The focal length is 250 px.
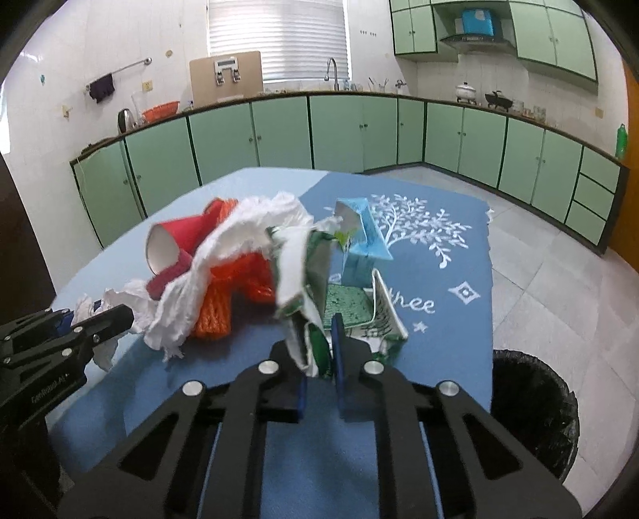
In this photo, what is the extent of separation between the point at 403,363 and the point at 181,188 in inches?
64.98

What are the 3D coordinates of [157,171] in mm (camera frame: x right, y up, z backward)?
(-1021, 564, -1208)

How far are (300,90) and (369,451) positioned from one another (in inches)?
75.91

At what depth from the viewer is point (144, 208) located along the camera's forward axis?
1.254 m

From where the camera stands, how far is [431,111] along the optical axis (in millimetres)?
1957

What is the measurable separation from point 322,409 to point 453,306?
0.140 metres

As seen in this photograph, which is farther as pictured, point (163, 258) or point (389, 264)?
point (389, 264)

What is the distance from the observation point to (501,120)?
1361 millimetres

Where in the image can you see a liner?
[535, 407]

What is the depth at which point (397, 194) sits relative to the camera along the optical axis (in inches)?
15.66

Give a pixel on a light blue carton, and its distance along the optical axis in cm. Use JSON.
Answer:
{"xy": [360, 244], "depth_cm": 20.1}

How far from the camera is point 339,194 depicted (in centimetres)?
40.5

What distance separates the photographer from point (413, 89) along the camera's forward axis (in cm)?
234.1

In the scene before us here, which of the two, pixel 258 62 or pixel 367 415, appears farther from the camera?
pixel 258 62

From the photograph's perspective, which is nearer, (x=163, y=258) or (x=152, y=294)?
(x=152, y=294)

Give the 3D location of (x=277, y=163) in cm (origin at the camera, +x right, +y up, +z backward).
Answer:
(-31.6, 71.3, -166.5)

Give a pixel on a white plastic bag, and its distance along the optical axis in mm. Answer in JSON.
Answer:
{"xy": [240, 248], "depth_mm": 162}

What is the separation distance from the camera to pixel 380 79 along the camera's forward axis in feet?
6.922

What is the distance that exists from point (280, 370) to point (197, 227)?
15.5 centimetres

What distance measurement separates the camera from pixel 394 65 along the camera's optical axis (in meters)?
2.078

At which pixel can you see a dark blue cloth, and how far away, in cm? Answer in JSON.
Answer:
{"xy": [431, 256], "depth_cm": 25.2}
